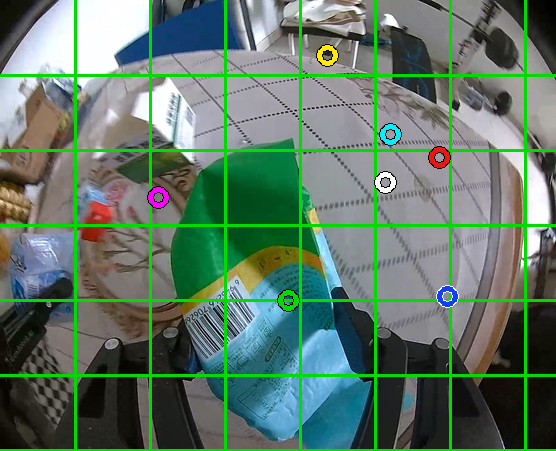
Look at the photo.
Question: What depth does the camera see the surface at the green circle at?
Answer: 9.0 cm

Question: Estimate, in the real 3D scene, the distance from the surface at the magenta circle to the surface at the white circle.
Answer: 22.7 cm

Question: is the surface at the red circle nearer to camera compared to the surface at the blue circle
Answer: Nope

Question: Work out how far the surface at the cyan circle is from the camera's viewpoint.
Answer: 18.2 cm

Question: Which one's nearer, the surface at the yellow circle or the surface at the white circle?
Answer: The surface at the white circle

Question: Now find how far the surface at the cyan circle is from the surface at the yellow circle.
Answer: 160.3 cm

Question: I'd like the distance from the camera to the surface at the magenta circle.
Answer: 19.9 cm

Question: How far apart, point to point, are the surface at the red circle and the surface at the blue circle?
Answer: 14.6 cm

